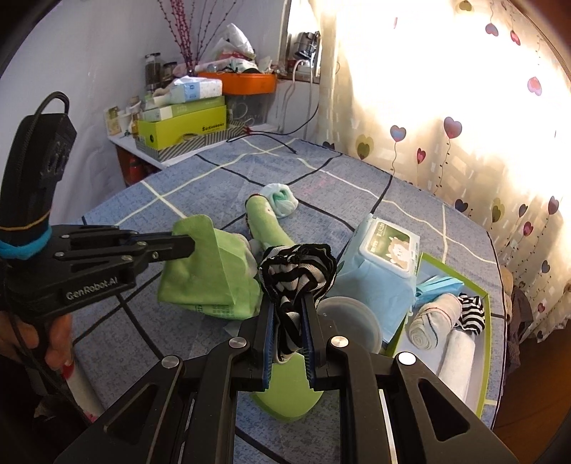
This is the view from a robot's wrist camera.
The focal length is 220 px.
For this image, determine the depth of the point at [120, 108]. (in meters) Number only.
0.699
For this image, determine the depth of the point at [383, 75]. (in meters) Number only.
0.435
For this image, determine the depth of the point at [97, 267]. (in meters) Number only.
0.084
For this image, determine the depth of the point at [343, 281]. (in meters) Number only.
0.215
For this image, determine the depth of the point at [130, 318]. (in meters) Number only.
0.199
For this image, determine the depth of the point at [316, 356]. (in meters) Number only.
0.072
